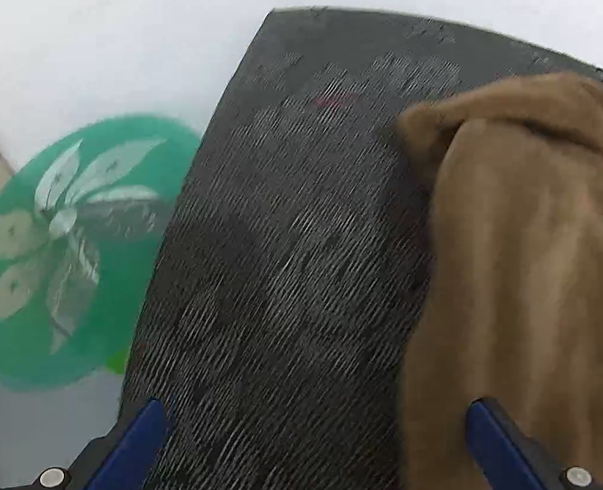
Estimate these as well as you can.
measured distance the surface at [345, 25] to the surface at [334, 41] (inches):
2.3
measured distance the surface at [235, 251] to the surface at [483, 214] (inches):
4.8
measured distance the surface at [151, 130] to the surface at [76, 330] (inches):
12.5
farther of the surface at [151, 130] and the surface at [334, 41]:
surface at [151, 130]
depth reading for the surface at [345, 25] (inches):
15.1
